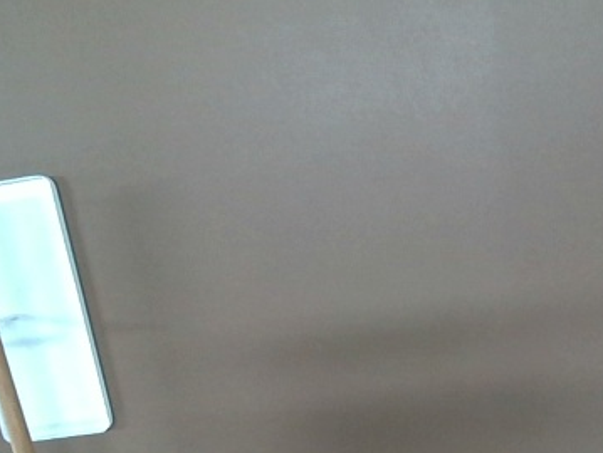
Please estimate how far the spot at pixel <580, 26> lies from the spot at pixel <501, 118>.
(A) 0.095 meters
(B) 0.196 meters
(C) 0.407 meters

A

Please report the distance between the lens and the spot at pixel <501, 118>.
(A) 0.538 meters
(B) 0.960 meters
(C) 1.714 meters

A

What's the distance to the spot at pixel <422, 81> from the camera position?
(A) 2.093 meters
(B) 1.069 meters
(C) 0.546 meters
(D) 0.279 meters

C

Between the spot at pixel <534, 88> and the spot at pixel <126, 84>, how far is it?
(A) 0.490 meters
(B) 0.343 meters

B

